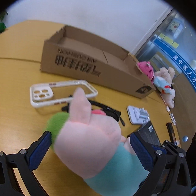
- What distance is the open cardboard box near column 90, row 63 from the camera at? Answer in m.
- Maybe 0.220 meters.
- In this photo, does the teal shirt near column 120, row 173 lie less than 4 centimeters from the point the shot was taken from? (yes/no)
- no
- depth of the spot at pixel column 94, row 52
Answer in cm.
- Somewhere near 43.3 centimeters.
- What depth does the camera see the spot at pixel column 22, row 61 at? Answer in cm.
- It's about 19.8 centimeters away.
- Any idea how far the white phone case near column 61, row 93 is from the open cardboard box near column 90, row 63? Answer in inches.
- About 4.0 inches.
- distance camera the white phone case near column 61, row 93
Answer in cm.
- The depth is 20.9 centimeters.
